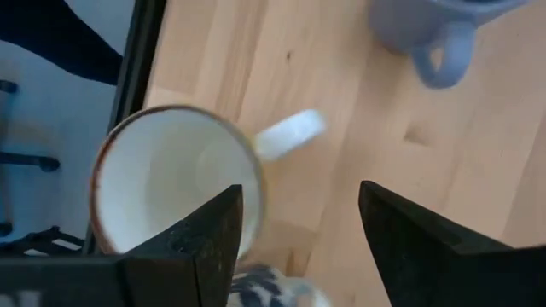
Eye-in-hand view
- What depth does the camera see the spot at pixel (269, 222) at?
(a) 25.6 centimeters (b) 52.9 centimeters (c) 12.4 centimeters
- (a) 25.6 centimeters
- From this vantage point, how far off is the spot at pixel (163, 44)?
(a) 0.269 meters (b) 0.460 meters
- (a) 0.269 meters
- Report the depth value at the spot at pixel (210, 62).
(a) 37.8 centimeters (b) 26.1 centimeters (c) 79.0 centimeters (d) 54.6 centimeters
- (b) 26.1 centimeters
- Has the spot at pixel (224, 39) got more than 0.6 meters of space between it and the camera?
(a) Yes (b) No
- (b) No
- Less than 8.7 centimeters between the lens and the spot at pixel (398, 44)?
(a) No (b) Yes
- (a) No
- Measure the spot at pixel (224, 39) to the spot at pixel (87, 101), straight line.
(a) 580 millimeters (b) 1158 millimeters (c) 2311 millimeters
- (b) 1158 millimeters
